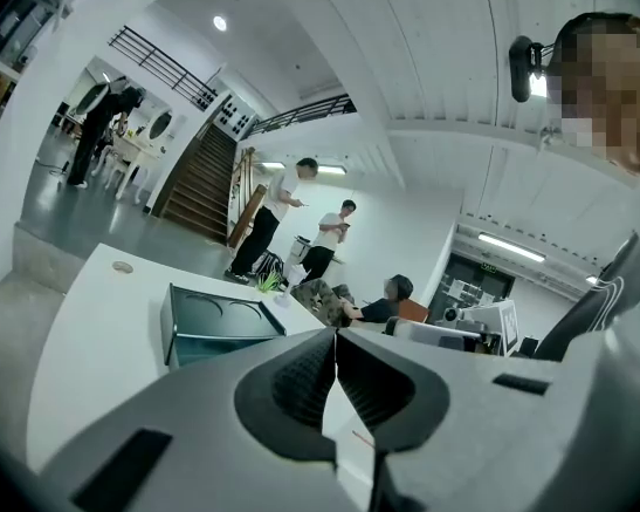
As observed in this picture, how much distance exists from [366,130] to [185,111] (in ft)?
18.333

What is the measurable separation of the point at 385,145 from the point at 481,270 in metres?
4.153

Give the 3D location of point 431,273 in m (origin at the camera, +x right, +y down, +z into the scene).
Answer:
(1.527, 0.261, 2.178)

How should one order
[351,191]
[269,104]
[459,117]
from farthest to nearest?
[269,104]
[351,191]
[459,117]

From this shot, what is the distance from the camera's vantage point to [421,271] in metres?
2.249

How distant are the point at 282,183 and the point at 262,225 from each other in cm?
47.4

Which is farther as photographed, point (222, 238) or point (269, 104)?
point (269, 104)

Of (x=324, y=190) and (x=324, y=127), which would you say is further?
(x=324, y=190)

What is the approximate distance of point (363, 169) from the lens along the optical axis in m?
3.183

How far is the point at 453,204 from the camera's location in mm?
2182

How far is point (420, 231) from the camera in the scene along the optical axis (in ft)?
7.823

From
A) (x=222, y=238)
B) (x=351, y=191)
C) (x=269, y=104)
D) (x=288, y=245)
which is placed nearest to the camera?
(x=222, y=238)

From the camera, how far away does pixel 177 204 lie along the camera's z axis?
7.853 ft

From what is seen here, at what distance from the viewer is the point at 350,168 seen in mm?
3402

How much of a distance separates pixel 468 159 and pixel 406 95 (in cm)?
108.4

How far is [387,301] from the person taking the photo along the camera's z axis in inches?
57.30

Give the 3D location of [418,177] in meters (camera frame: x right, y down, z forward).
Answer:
(1.605, -1.276, 2.476)

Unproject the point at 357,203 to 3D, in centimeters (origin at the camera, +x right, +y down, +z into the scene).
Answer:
(69.6, -98.4, 314.9)

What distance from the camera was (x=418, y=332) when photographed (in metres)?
0.149

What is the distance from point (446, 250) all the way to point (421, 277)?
84.6cm

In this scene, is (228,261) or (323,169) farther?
(323,169)

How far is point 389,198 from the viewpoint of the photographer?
2810 mm

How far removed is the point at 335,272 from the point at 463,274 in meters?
3.663
